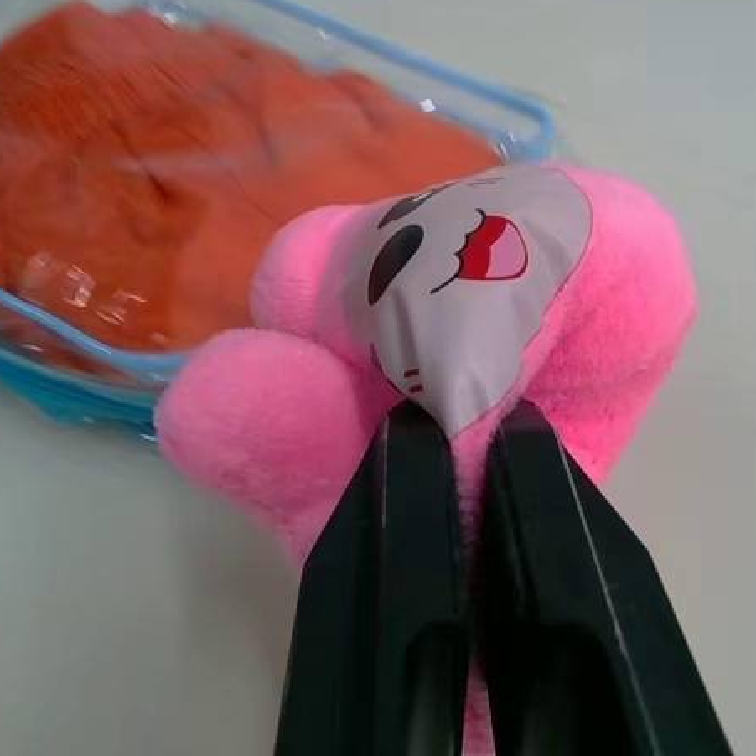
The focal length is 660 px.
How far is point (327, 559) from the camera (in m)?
0.063
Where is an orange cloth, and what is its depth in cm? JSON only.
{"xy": [114, 170], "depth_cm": 20.8}
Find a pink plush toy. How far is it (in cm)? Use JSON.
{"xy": [535, 282], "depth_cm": 8.6}
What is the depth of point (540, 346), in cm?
8.5
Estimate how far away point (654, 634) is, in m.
0.057
